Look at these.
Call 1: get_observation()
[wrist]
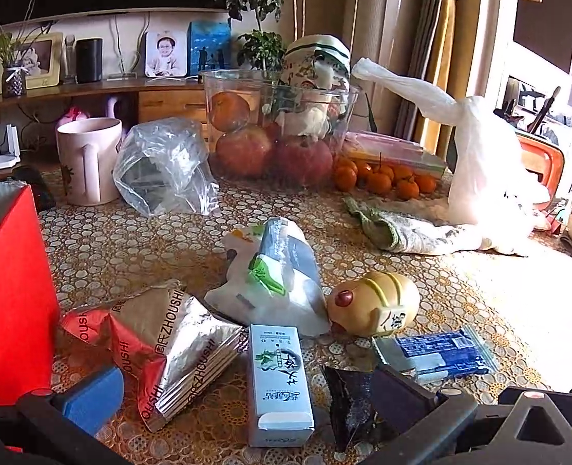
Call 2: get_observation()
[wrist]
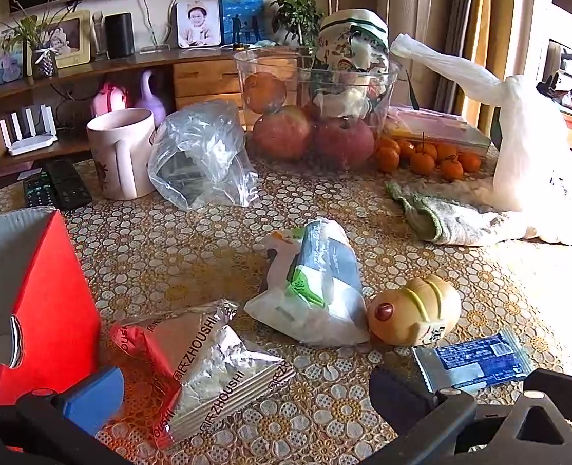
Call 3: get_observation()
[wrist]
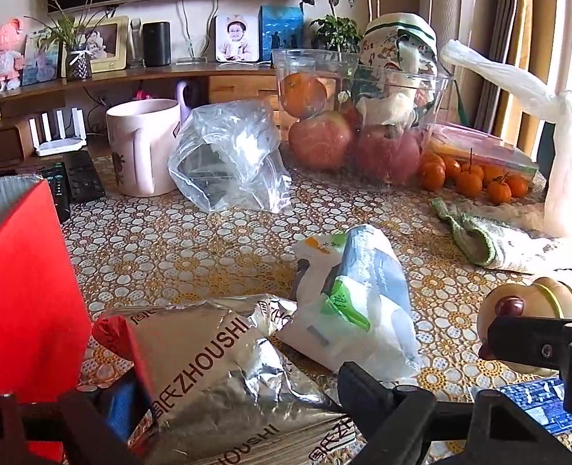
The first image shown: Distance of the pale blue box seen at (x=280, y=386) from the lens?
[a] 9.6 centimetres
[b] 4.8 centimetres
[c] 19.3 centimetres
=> c
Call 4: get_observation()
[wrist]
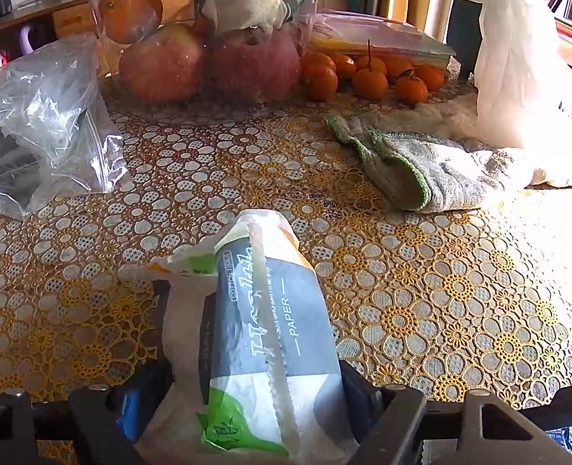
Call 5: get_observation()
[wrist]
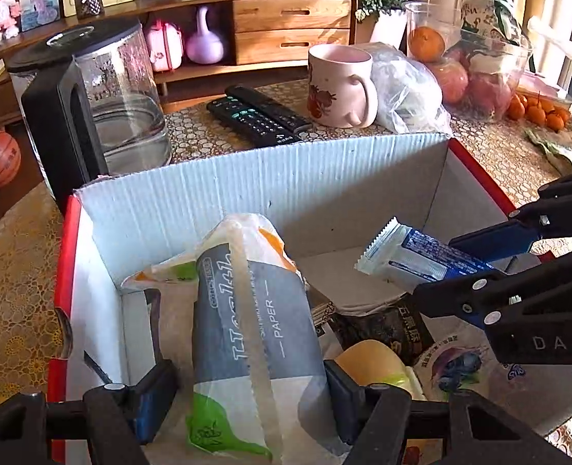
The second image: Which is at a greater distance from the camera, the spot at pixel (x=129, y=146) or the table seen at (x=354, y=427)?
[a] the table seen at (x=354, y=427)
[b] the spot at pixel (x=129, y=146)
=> b
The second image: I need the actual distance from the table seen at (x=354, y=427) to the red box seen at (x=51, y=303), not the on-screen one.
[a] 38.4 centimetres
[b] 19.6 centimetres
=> b
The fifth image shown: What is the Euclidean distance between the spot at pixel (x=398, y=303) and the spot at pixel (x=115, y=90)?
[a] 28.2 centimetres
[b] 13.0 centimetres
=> a
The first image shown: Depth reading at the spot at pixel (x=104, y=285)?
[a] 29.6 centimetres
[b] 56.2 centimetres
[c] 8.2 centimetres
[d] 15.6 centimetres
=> a
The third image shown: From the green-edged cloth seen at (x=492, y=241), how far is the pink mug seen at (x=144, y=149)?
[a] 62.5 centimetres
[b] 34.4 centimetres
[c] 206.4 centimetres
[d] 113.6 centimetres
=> b
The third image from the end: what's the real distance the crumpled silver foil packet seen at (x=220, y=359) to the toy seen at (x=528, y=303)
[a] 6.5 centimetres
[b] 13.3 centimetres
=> b
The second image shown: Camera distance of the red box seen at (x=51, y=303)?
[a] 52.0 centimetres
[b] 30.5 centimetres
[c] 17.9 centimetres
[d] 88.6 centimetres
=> c
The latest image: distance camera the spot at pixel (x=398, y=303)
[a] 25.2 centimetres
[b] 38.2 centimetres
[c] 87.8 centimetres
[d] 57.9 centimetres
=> a
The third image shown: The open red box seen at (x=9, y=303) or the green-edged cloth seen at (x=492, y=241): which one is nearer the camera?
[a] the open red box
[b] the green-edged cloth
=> a
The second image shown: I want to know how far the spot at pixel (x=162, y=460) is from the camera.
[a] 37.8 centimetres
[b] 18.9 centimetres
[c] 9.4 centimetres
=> b
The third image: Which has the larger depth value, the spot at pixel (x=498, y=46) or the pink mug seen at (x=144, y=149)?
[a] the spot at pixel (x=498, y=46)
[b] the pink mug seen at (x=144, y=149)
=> a
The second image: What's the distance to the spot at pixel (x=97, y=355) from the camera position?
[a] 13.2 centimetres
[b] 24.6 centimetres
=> b
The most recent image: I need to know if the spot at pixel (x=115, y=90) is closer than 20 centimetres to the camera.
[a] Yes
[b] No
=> b
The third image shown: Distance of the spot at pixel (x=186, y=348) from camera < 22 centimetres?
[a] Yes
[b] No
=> a
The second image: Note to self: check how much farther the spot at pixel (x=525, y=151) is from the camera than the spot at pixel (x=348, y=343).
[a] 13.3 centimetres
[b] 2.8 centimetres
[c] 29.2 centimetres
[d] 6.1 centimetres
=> a
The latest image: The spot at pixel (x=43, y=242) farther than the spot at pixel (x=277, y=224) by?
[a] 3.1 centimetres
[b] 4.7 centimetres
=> b
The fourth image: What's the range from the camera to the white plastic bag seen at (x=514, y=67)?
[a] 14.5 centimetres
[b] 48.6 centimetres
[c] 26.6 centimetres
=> c
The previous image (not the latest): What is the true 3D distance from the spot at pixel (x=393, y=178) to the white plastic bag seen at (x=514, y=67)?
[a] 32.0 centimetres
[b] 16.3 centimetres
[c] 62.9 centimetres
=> b
